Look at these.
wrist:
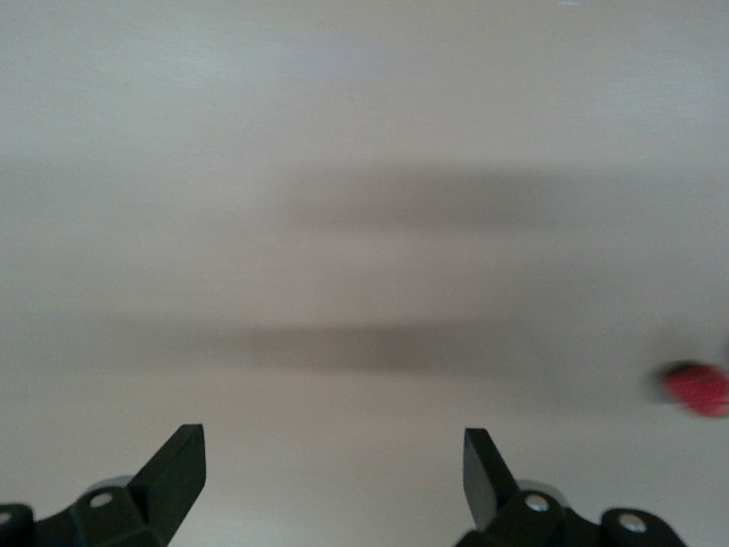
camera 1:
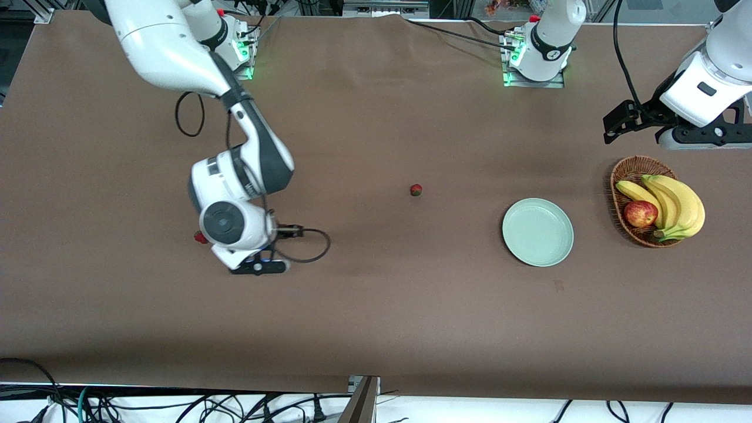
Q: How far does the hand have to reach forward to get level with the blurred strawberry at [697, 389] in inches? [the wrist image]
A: about 3.4 inches
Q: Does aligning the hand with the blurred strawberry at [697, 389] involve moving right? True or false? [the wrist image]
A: true
